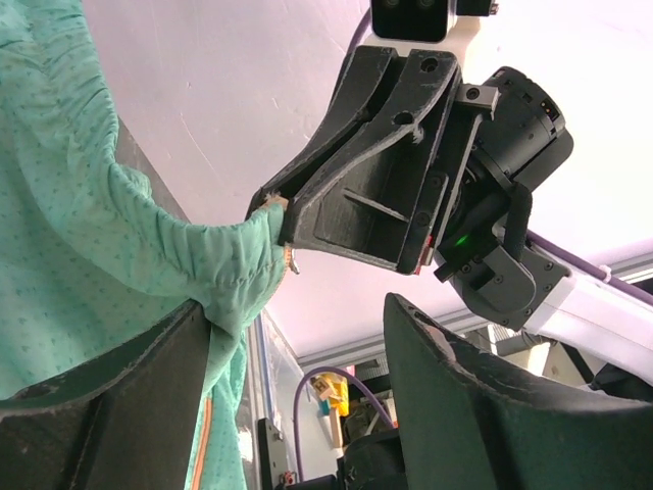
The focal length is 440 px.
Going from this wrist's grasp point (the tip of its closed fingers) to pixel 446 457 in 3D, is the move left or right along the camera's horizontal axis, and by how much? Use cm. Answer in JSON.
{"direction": "right", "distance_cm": 3.4}

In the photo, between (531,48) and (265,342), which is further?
(265,342)

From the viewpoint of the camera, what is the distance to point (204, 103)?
17.09 inches

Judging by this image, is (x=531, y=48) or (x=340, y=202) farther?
(x=531, y=48)

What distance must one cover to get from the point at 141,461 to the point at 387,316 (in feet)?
0.267

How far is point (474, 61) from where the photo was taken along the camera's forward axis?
23.4 centimetres

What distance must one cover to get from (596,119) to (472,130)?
1.378 feet

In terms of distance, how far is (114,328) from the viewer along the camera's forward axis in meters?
0.224

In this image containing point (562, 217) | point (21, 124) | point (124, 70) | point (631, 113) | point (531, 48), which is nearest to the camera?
point (21, 124)

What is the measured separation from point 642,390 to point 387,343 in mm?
375

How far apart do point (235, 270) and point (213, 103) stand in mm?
348

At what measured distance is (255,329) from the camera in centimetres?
60.1

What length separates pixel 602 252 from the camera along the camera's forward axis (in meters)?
0.706

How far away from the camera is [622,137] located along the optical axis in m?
0.557

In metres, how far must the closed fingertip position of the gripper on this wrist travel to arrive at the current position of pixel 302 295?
0.552

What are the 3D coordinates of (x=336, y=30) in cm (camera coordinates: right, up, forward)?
(0.9, 20.2, 41.5)

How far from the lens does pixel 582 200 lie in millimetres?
622

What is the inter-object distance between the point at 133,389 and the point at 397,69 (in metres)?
0.182

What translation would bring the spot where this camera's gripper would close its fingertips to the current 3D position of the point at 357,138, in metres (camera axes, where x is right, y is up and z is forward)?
(0.023, 0.063, 0.033)

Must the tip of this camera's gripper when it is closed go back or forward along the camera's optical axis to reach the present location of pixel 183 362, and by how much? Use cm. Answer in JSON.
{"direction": "back", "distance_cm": 3.9}

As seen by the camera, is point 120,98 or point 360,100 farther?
point 120,98

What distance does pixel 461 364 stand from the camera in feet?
0.287

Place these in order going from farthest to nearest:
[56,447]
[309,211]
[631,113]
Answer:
[631,113], [309,211], [56,447]

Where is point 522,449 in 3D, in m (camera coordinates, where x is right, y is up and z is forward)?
(0.025, -0.026, 0.057)

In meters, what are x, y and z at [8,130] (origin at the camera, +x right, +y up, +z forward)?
(-0.151, 0.055, 0.200)

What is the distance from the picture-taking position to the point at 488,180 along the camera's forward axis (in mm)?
282

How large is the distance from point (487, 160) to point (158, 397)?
239mm
